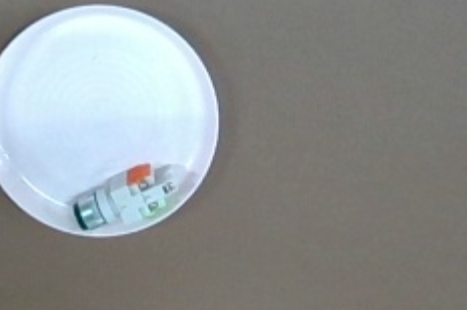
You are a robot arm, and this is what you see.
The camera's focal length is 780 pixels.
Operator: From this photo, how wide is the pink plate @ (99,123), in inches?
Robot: 7.2 in
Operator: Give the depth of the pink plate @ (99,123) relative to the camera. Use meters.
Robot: 0.615 m
